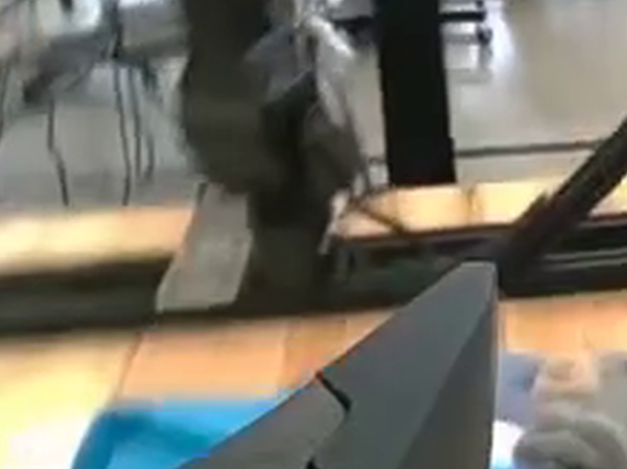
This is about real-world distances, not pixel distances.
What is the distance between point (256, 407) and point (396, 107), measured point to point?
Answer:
63.5 centimetres
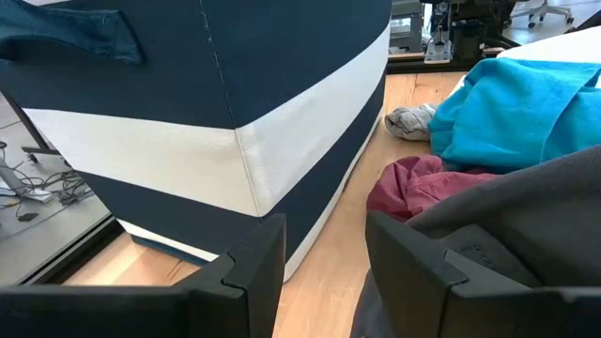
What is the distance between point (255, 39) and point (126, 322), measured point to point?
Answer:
14.4 centimetres
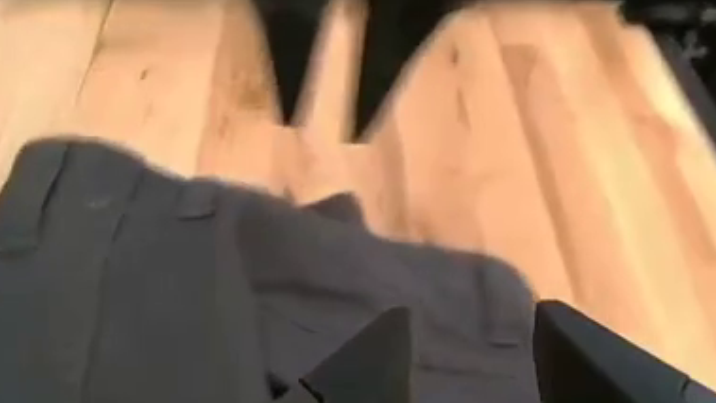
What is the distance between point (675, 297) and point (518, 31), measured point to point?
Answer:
28.0 centimetres
